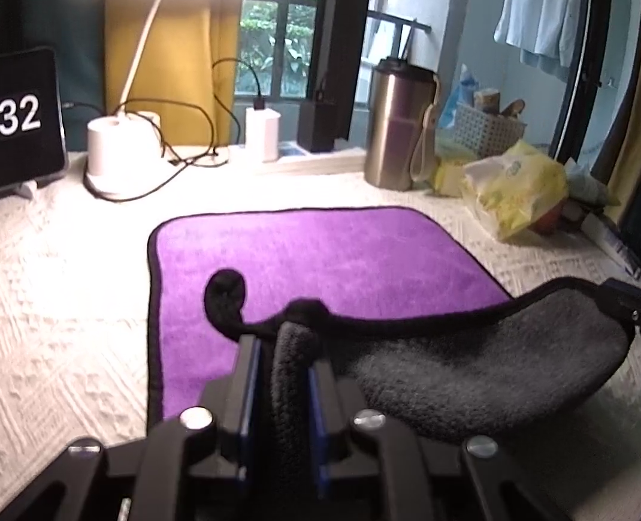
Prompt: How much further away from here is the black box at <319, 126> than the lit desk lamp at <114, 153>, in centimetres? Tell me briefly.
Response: My estimate is 9.8 cm.

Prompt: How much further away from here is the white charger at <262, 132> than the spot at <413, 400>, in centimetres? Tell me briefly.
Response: My estimate is 28.1 cm.

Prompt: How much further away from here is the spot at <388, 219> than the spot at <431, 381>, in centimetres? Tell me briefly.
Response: My estimate is 25.7 cm.

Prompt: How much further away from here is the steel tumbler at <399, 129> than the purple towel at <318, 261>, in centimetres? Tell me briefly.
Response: My estimate is 11.6 cm.

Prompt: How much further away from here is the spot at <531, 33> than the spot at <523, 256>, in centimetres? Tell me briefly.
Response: My estimate is 97.9 cm.

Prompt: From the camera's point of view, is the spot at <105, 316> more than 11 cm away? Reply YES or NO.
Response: YES

